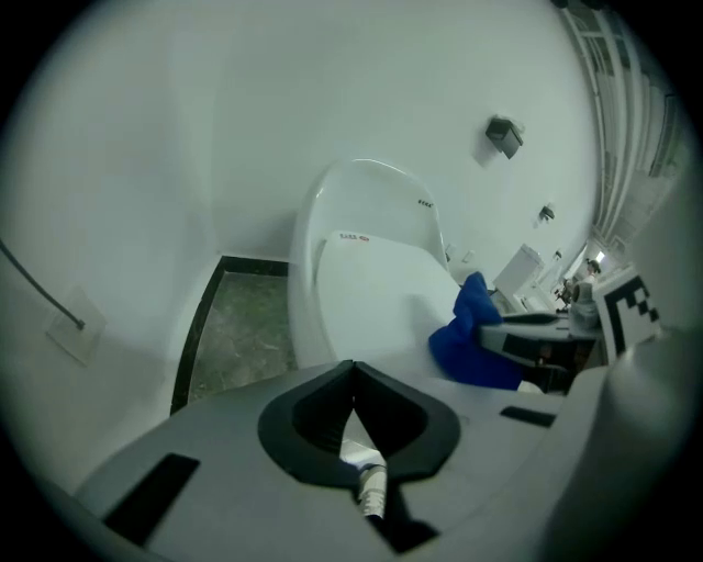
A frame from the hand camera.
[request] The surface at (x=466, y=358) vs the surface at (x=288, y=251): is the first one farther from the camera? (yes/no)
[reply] No
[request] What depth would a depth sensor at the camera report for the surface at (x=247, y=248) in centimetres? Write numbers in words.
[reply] Sixty-eight centimetres
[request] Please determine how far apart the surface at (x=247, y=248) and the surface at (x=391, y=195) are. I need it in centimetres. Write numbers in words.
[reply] Sixty-five centimetres
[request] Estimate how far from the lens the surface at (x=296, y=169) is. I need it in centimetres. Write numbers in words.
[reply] Fifty-two centimetres
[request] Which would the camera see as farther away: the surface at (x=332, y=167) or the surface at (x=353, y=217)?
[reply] The surface at (x=353, y=217)
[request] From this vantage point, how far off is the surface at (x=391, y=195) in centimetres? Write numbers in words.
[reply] Thirty-nine centimetres
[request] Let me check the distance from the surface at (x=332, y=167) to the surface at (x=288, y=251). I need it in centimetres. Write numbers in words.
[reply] Fifty-two centimetres
